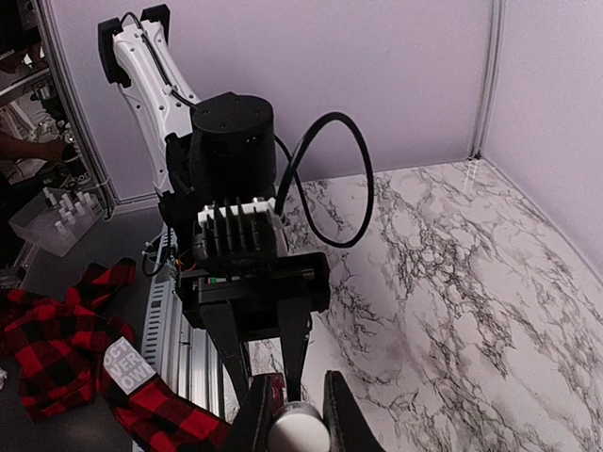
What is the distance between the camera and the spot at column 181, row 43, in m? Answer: 0.569 metres.
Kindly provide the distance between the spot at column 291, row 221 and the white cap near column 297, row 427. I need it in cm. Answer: 58.8 centimetres.
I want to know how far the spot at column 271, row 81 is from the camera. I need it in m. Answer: 0.658 metres.
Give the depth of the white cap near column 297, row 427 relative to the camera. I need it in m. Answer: 0.065 metres.
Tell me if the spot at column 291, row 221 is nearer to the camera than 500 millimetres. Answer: No.
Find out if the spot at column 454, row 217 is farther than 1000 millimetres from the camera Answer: No.
